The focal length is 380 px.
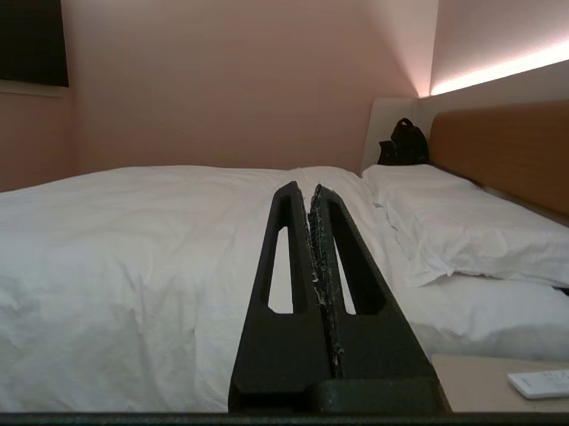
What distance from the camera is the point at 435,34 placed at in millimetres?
2659

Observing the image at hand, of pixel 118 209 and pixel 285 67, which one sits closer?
pixel 118 209

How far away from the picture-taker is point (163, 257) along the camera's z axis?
89.0 centimetres

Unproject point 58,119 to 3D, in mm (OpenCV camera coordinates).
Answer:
(-1730, -716, 2916)

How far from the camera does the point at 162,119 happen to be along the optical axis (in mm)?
3012

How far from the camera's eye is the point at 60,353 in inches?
31.55

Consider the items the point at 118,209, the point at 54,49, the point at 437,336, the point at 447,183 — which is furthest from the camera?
the point at 54,49

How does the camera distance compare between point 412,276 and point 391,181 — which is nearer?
point 412,276

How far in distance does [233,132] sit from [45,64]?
140.0cm

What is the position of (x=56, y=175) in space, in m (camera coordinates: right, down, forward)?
(-1.734, -0.287, 2.895)

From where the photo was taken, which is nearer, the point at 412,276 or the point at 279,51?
the point at 412,276

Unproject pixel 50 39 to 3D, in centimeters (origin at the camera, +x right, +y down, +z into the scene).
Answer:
(-167.5, -124.2, 271.8)

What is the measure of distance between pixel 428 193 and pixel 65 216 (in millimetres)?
1232

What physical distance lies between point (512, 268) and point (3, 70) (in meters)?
2.89

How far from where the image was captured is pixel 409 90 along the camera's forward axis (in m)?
2.83

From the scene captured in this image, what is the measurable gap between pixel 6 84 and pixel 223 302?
2.55 m

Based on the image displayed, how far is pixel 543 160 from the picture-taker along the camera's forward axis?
42.98 inches

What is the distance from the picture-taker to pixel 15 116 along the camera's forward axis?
8.198ft

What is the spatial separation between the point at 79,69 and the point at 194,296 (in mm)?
2873

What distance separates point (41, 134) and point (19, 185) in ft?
1.38

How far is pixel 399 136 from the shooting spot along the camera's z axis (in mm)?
2419

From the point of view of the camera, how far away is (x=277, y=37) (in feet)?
9.18

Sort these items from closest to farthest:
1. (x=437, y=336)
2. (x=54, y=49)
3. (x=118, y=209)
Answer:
(x=437, y=336)
(x=118, y=209)
(x=54, y=49)
